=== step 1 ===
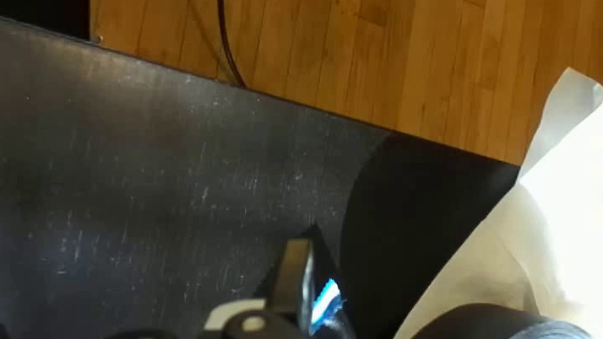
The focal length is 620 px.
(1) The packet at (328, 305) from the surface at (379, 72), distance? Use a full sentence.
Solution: In the real scene, the packet at (328, 305) and the surface at (379, 72) are separated by 95.3 cm, point to point.
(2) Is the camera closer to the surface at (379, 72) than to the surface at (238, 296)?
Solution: Nope.
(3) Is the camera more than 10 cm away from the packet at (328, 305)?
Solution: Yep.
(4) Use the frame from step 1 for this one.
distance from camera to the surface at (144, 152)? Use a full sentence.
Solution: Looking through the camera, the surface at (144, 152) is about 24.9 cm away.
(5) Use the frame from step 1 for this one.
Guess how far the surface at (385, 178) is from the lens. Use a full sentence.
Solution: The z-distance from the camera to the surface at (385, 178) is 30.4 cm.
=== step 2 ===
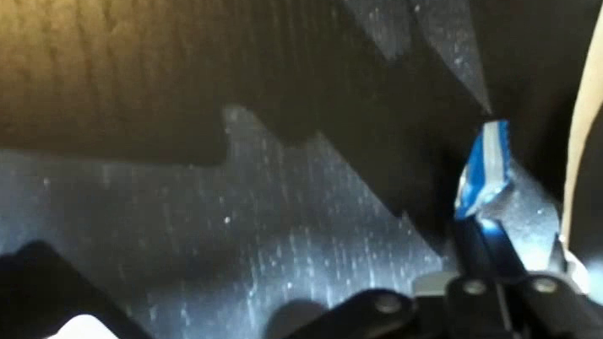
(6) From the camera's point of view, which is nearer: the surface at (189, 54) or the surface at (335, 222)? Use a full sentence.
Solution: In the comparison between the surface at (189, 54) and the surface at (335, 222), the closer to the camera is the surface at (189, 54).
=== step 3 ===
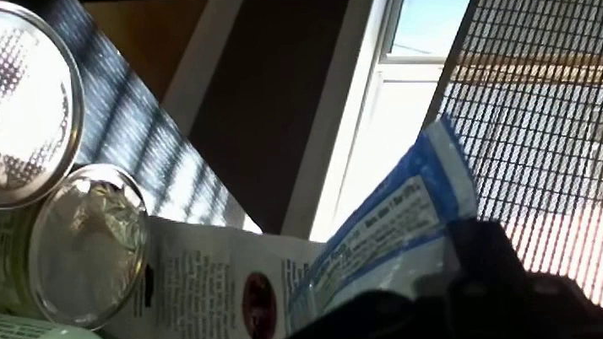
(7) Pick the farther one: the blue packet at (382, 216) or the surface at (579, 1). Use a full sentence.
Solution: Between the blue packet at (382, 216) and the surface at (579, 1), the greater distance from the camera belongs to the surface at (579, 1).
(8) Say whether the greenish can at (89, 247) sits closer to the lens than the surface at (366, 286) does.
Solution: Nope.
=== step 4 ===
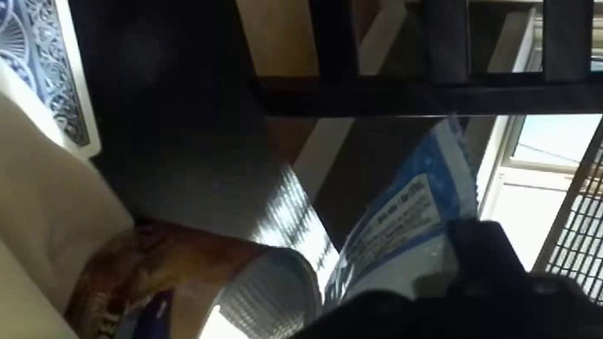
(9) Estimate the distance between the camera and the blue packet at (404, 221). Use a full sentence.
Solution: In this image, the depth of the blue packet at (404, 221) is roughly 17.1 cm.
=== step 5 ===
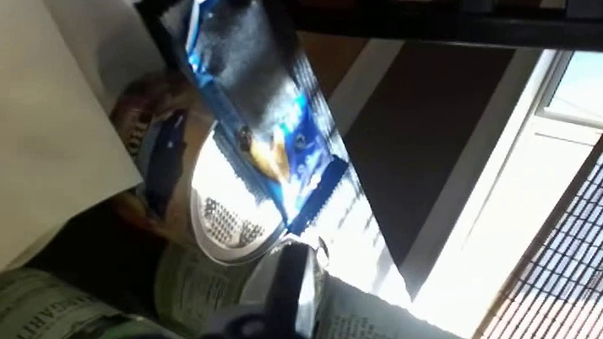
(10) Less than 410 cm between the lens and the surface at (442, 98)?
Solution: Yep.
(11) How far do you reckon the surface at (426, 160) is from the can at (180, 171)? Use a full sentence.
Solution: From the surface at (426, 160) to the can at (180, 171) it is 135.2 cm.
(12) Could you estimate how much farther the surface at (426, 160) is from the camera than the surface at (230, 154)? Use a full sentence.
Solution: The surface at (426, 160) is farther from the camera than the surface at (230, 154) by 128.7 cm.
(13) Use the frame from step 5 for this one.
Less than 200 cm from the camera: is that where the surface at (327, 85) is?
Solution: Yep.
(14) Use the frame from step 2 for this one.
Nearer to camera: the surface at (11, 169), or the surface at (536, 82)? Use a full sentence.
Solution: The nearer to the camera, of the surface at (11, 169) and the surface at (536, 82), is the surface at (11, 169).
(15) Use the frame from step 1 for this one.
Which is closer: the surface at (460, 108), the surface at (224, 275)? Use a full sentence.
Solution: Checking the surface at (460, 108) against the surface at (224, 275), the one with less depth is the surface at (224, 275).
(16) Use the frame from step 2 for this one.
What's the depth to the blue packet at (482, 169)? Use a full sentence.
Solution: The camera sees the blue packet at (482, 169) at a depth of 16.8 cm.
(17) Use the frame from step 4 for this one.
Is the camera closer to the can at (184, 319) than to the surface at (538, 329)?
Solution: Nope.
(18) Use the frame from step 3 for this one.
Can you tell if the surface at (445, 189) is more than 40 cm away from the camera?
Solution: Nope.
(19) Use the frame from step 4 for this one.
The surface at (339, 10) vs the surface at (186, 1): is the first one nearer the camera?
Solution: Nope.
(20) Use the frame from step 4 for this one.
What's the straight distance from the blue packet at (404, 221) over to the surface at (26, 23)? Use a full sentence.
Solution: The blue packet at (404, 221) and the surface at (26, 23) are 13.2 cm apart.
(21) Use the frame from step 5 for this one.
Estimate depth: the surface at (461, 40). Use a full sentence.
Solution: The surface at (461, 40) lies at roughly 74.6 cm from the camera.
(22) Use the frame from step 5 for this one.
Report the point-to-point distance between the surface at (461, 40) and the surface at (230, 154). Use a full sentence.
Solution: A straight line from the surface at (461, 40) to the surface at (230, 154) would be 53.9 cm long.
